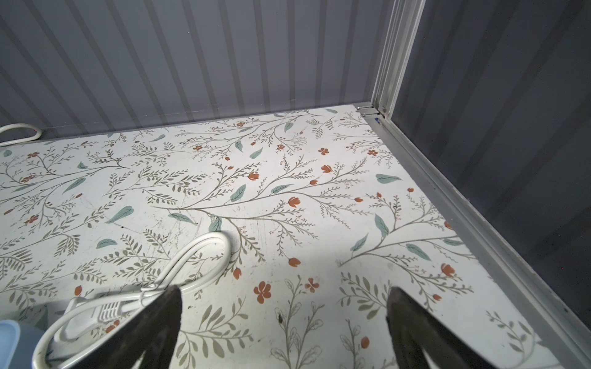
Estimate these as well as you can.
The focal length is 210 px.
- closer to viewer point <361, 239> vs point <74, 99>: point <361, 239>
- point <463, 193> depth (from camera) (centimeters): 30
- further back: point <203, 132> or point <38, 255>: point <203, 132>
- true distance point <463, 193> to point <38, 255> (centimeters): 55
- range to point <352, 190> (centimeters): 27
